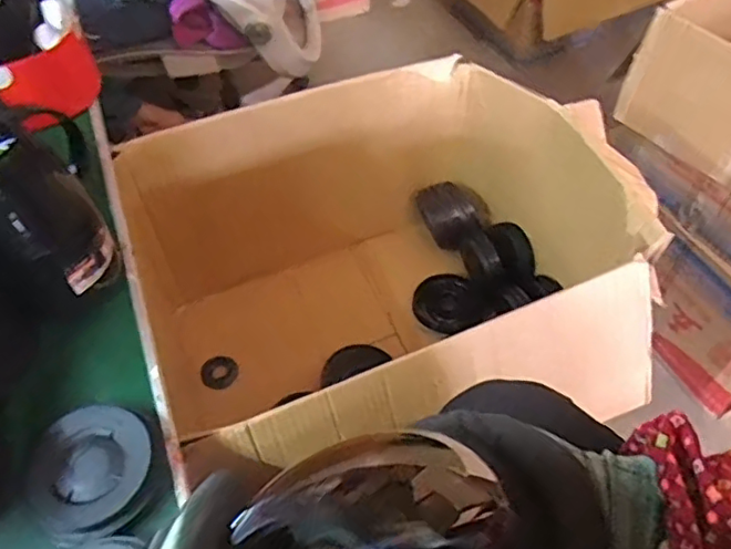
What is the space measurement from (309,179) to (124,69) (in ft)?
1.99

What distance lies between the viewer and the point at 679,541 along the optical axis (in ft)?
1.06

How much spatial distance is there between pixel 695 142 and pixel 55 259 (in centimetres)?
103.0

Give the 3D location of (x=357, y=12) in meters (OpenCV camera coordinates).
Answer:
(-0.032, -0.995, 2.422)

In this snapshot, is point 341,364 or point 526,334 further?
point 341,364

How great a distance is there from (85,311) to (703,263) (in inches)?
43.33

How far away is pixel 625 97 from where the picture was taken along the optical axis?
3.858 ft

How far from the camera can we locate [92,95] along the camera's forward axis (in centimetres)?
89.8

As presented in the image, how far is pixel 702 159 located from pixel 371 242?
2.003 ft

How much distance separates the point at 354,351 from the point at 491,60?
1.68 m

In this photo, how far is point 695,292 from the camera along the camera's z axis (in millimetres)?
1287

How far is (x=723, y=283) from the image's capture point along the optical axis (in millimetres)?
1208

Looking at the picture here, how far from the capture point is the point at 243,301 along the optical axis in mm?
1183

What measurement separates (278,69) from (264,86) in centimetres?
39.4

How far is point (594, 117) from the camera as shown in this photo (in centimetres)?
109.5

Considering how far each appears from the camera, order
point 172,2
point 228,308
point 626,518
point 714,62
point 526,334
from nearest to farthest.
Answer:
point 626,518
point 526,334
point 714,62
point 228,308
point 172,2

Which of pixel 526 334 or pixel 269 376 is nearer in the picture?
pixel 526 334

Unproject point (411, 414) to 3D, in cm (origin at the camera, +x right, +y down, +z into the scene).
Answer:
(5.0, 15.2, 69.2)

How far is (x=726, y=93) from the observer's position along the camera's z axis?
1.02 metres

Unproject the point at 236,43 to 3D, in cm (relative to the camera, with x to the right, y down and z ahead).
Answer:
(-28.9, -51.7, 142.6)

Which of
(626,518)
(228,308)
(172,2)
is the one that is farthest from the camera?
(172,2)

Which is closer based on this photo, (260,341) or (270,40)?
(260,341)

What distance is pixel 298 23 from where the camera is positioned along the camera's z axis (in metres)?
1.74
